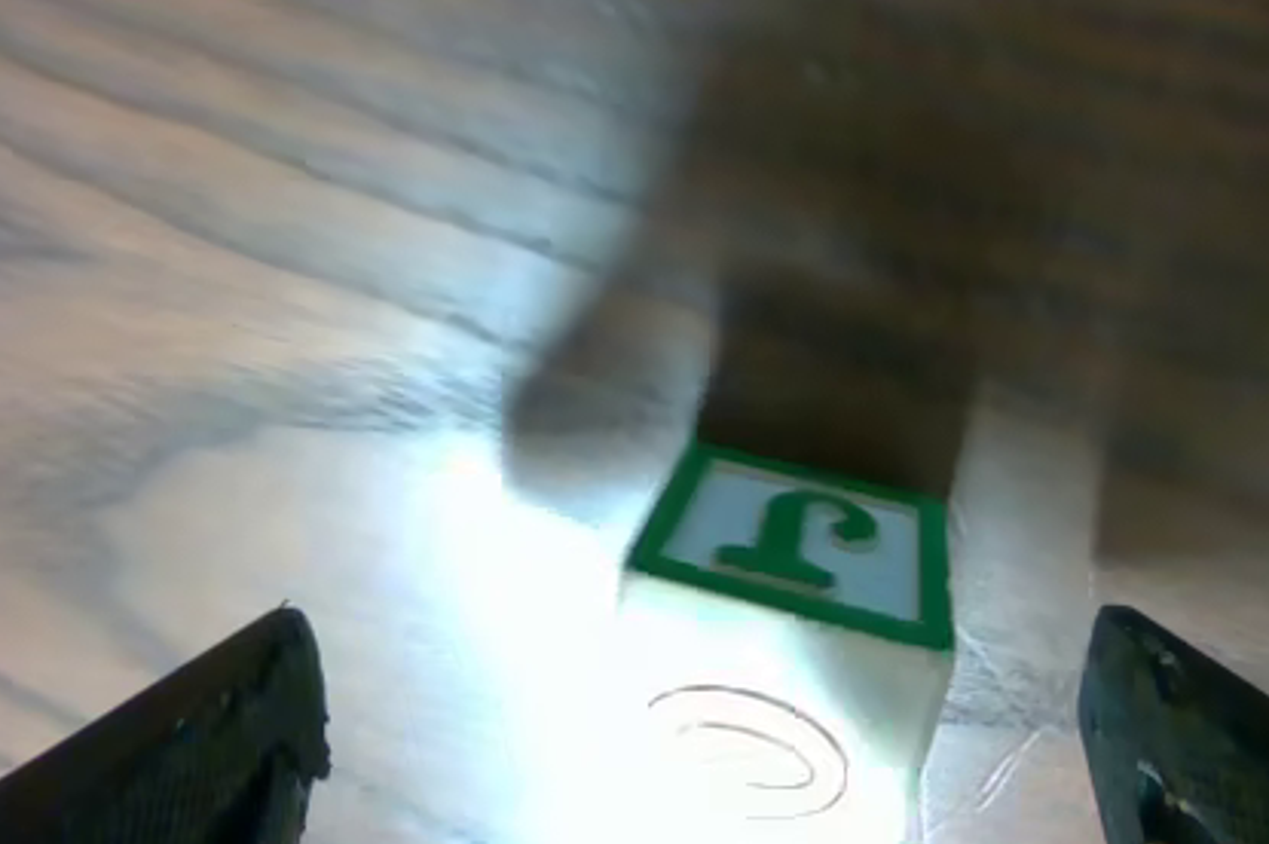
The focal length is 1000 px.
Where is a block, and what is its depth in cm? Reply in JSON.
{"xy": [781, 619], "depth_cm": 8.6}
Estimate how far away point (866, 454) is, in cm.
11.0
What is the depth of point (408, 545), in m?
0.127
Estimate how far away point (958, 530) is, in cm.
11.0
